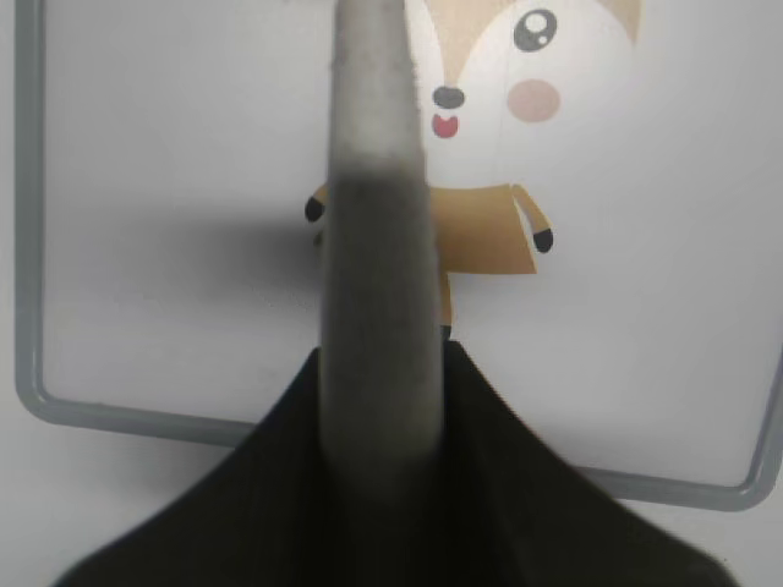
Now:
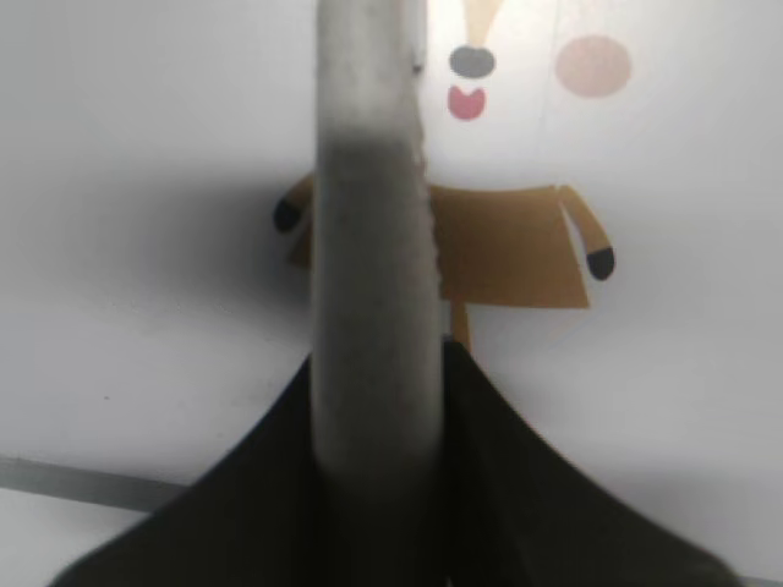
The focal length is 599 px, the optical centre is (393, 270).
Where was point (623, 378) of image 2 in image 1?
[561, 326]
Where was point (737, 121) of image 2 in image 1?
[634, 139]
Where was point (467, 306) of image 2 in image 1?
[448, 274]
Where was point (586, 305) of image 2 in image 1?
[533, 271]
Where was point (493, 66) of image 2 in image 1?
[463, 100]
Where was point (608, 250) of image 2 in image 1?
[548, 230]
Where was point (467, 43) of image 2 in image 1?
[445, 84]
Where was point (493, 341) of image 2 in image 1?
[466, 300]
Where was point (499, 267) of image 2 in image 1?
[470, 244]
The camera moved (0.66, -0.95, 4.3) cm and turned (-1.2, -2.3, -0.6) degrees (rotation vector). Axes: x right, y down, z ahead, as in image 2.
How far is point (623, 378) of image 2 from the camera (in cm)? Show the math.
Match in image 1: (561, 326)
Lens distortion: small
Without the rotation = (561, 326) rotated by (1.2, 2.3, 0.6) degrees = (586, 316)
Disparity in y = 316 - 378 = -62 px
Pixels from centre = 316 - 270 = 46 px
Depth = (focal length * move down - pixels from centre * move ahead) / disparity = (599 * (-0.95) - 46 * 4.3) / (-62) = (-569.05 - 197.8) / (-62) = -766.85 / (-62) = 12.4 cm
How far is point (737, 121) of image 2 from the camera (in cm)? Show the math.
Match in image 1: (634, 139)
Lens distortion: small
Without the rotation = (634, 139) rotated by (1.2, 2.3, 0.6) degrees = (665, 126)
Disparity in x = 665 - 737 = -72 px
Pixels from centre = 665 - 393 = 272 px
Depth = (focal length * move right - pixels from centre * move ahead) / disparity = (599 * 0.66 - 272 * 4.3) / (-72) = (395.34 - 1169.6) / (-72) = -774.26 / (-72) = 10.8 cm
